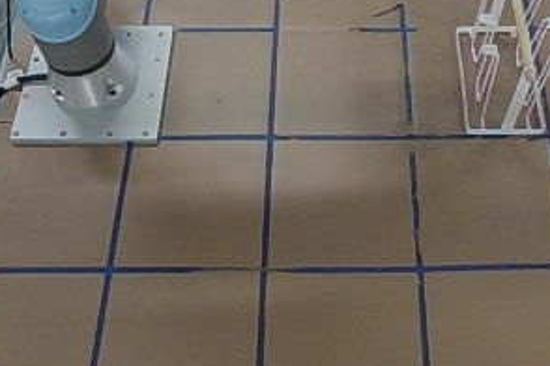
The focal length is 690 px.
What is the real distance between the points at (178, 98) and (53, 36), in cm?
24.3
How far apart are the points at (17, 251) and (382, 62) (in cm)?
69.0
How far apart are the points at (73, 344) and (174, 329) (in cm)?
14.6
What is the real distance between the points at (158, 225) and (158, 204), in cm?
3.8
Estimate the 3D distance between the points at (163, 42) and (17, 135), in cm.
30.0
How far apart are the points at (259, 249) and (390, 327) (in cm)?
23.6
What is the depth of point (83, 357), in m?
0.997
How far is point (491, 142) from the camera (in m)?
1.170
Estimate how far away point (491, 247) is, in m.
1.076
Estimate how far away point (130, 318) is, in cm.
102.7
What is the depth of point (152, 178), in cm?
114.2
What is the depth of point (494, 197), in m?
1.120
